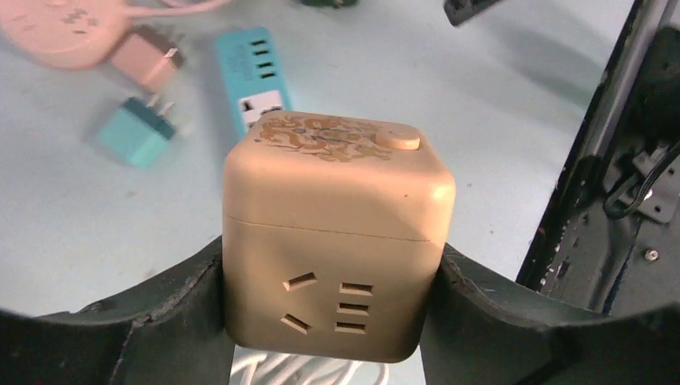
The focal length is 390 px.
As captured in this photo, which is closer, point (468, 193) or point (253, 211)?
point (253, 211)

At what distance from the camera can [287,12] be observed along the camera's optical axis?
1.202ft

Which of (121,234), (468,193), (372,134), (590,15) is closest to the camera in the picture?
(372,134)

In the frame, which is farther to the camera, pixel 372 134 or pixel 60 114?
pixel 60 114

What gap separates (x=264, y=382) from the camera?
293mm

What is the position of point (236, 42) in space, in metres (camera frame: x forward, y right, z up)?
(0.323, -0.088, 0.126)

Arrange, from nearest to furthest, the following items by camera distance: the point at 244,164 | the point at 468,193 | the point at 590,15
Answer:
1. the point at 244,164
2. the point at 468,193
3. the point at 590,15

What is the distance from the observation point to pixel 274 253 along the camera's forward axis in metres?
0.095

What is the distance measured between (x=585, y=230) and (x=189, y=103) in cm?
37.1

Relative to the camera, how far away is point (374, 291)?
0.099 m

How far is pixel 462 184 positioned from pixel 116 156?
302mm

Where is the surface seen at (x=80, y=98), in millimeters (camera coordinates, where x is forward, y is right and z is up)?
(333, -227, 83)

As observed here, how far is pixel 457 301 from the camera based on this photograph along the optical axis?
0.092 metres

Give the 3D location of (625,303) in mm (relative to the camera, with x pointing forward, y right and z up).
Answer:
(335, 245, -95)

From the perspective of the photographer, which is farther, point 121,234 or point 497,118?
point 497,118

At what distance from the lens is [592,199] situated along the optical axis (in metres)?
0.353

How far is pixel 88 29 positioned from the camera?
1.041ft

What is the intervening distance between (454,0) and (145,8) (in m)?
0.286

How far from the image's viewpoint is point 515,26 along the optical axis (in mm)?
385

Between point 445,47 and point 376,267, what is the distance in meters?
0.333

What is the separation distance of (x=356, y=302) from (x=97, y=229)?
0.294 meters

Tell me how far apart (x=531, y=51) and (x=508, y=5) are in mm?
53

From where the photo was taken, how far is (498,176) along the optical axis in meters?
0.353
